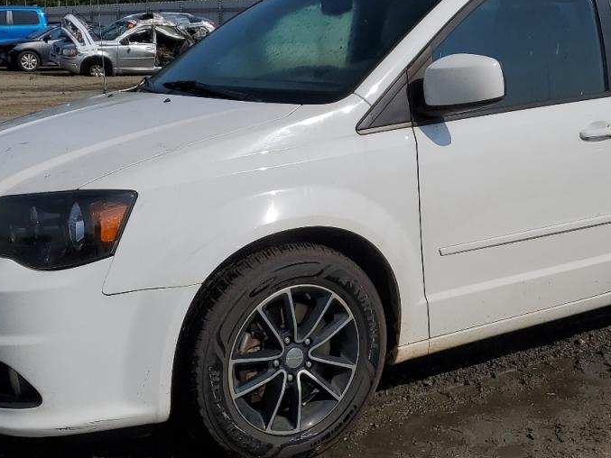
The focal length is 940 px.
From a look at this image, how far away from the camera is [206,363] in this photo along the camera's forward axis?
3.12 meters

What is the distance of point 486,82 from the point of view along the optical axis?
11.1ft

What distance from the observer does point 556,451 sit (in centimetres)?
348

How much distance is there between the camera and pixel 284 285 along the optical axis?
3.22 meters

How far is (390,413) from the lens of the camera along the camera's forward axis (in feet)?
12.7

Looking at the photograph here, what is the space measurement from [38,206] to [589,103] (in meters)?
2.26

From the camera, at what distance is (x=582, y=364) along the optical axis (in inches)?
170

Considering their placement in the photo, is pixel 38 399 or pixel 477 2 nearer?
pixel 38 399

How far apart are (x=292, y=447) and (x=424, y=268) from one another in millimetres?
811

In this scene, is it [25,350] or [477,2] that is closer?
[25,350]

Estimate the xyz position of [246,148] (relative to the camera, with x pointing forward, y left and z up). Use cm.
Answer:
(319, 19, 27)

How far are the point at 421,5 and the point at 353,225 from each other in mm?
990

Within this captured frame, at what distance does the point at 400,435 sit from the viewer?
3659mm

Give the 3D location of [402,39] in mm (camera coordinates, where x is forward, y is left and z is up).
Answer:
(3562, -367, 723)

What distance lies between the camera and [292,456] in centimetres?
337

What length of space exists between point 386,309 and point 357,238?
0.37 m

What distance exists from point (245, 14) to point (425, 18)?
1321 mm

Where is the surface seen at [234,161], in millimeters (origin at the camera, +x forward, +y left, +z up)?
(3149, 233, 223)

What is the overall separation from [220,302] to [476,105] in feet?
4.09

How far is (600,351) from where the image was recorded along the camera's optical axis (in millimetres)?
4502
